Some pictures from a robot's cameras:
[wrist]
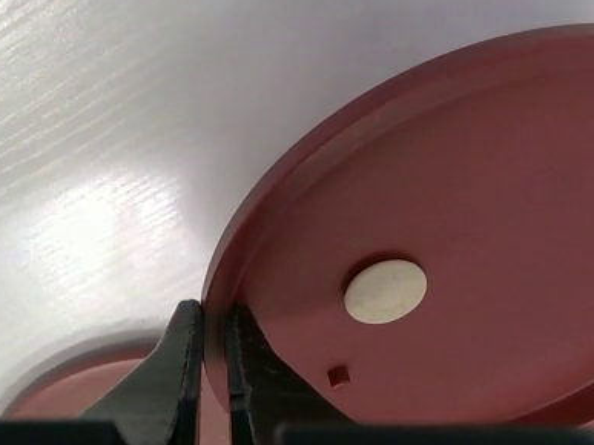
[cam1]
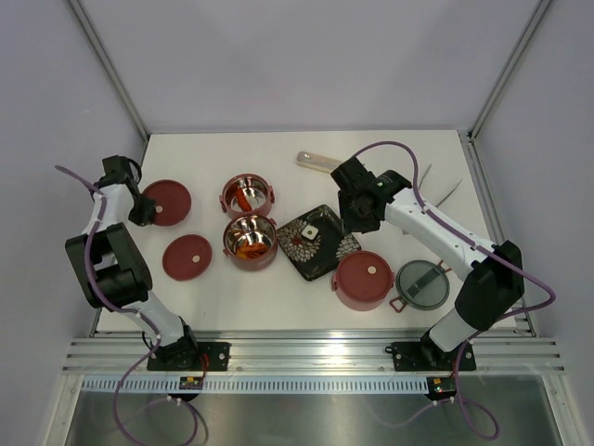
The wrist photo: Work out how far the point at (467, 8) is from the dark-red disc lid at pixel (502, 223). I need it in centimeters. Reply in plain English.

Straight-line distance, the point at (467, 8) to the dark-red disc lid at pixel (502, 223): 8.7 cm.

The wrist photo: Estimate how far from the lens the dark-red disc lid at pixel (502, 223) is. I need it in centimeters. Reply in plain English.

Judging by eye, the dark-red disc lid at pixel (502, 223) is 14.7 cm from the camera.

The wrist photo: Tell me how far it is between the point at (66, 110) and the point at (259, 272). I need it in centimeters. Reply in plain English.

The direct distance between the point at (66, 110) and the point at (259, 272) works out to 8.8 cm.

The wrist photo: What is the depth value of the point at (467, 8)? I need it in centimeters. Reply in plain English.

Relative to the camera, the point at (467, 8) sits at a depth of 20.0 cm.

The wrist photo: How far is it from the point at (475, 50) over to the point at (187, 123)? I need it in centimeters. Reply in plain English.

Taking depth into account, the point at (475, 50) and the point at (187, 123) are 10.3 cm apart.

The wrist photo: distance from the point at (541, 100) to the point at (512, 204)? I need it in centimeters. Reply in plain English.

The 3D distance between the point at (541, 100) and the point at (512, 204) comes to 2.7 cm.

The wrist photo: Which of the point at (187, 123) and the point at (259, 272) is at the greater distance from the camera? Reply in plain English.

Of the point at (187, 123) and the point at (259, 272), the one sitting further away is the point at (187, 123).

